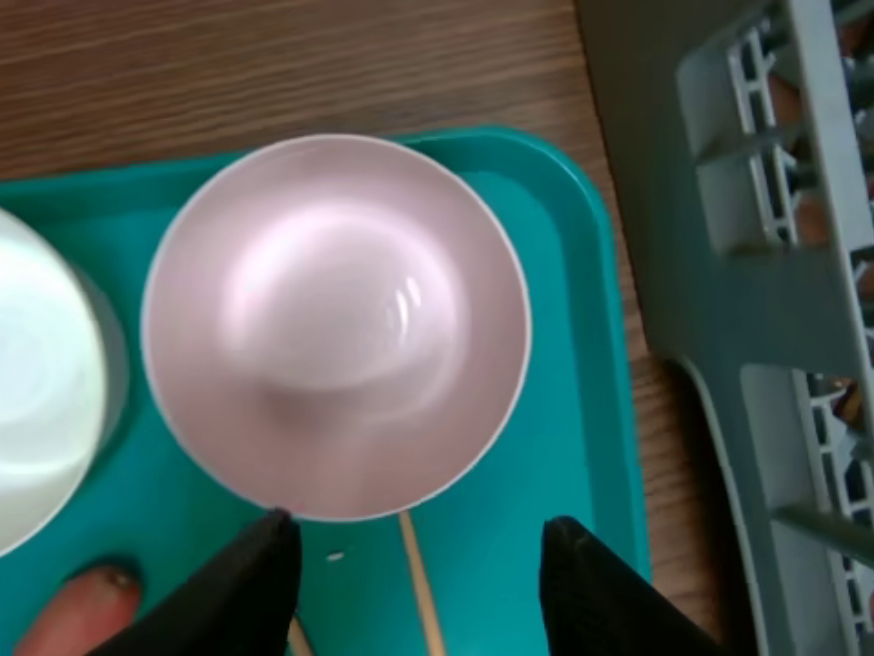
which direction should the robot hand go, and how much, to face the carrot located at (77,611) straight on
119 millimeters left; 105 millimeters down
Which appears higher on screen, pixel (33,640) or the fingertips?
the fingertips
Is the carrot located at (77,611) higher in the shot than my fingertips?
no
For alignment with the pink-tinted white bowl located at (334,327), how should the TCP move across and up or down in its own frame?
32 millimeters left; 23 millimeters down
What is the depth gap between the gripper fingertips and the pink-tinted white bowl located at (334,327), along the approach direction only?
127 millimeters
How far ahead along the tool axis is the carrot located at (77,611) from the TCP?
69 millimeters
